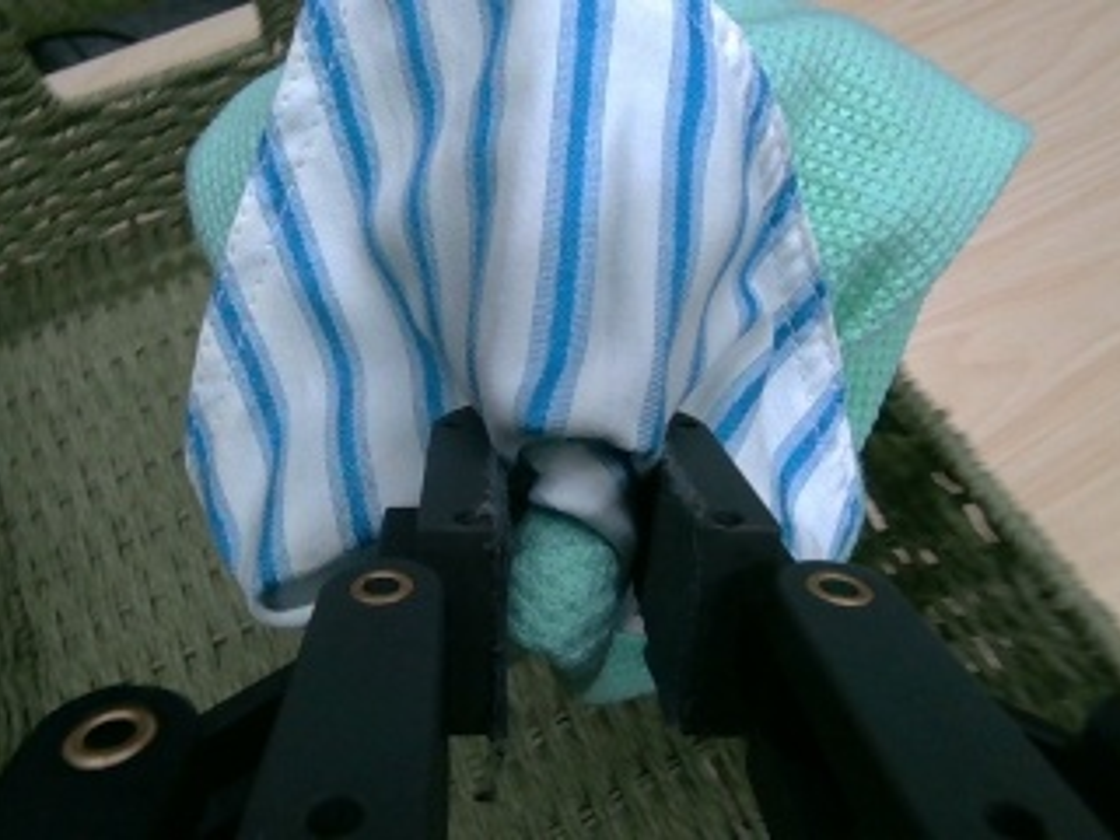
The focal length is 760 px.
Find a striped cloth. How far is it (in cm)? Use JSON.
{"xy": [526, 250], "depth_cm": 8.3}
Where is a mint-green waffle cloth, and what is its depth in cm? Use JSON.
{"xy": [908, 148], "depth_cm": 10.3}
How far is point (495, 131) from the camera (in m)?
0.085
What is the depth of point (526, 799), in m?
0.239
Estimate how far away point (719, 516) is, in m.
0.077
